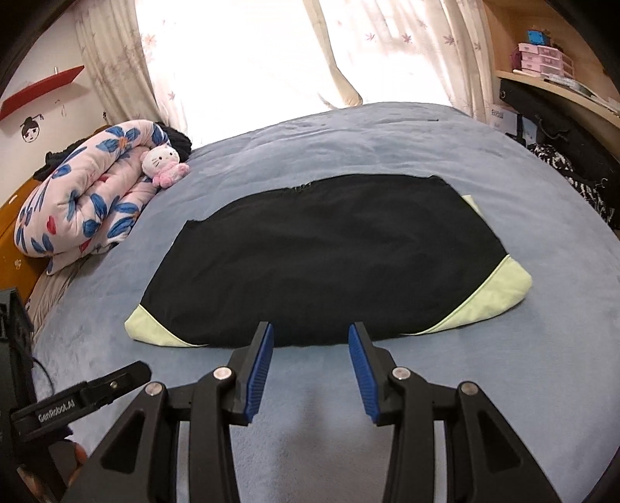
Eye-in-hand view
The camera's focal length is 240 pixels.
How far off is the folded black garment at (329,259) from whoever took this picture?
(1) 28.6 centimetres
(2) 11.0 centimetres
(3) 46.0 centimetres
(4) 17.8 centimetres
1
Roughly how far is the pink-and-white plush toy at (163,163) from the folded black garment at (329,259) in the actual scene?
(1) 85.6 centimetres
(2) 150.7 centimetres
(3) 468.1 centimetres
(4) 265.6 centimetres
1
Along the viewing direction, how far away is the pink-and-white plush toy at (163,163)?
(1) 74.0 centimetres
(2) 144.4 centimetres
1
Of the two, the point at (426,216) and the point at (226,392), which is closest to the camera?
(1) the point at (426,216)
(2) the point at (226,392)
2
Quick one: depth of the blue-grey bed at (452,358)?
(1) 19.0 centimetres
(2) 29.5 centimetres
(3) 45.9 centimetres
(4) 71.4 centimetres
1
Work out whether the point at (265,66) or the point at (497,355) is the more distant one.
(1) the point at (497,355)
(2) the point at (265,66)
2
